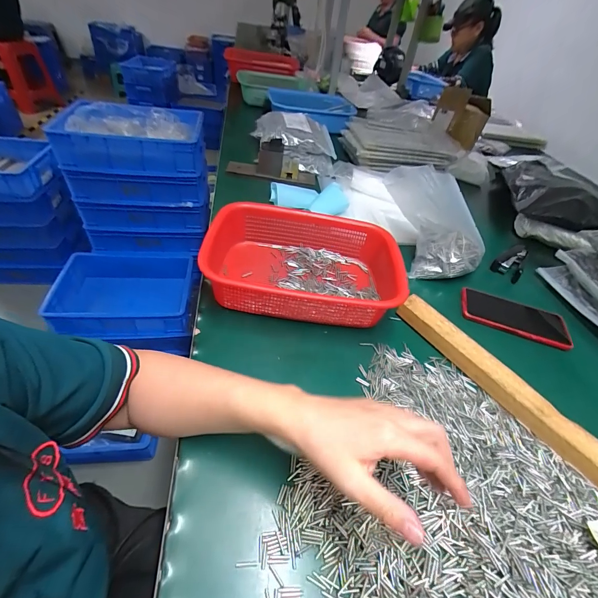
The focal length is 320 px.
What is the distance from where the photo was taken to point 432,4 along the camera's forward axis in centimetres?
112.7

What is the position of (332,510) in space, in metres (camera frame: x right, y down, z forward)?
(0.031, 0.194, 0.293)

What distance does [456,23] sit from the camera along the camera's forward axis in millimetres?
1519

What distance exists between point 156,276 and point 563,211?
1234 mm

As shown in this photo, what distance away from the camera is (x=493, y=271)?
0.631 m

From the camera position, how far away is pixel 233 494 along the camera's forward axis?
30.1 cm

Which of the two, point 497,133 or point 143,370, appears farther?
point 497,133

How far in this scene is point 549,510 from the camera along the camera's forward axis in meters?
0.312

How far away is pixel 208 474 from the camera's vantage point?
308 millimetres

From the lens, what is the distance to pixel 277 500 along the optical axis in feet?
0.984

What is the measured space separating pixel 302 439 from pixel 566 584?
259mm

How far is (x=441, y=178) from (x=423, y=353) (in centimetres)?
25.4

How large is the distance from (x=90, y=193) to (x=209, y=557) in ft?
3.567

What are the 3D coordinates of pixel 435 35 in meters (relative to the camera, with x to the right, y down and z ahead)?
(0.545, -1.054, 1.276)

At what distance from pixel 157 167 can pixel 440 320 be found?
37.05 inches

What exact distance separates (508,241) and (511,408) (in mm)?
489

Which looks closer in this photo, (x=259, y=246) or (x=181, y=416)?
(x=181, y=416)

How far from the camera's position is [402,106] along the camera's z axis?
1.224 metres

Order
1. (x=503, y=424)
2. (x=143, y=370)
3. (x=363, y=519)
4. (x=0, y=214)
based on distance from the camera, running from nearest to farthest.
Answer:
(x=363, y=519) → (x=143, y=370) → (x=503, y=424) → (x=0, y=214)

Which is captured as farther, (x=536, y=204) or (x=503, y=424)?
(x=536, y=204)

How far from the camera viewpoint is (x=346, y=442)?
0.238 meters

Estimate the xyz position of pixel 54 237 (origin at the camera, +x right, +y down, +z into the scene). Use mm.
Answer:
(-993, -250, 1297)

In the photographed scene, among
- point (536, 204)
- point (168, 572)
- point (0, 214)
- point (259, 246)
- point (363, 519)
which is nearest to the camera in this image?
point (168, 572)
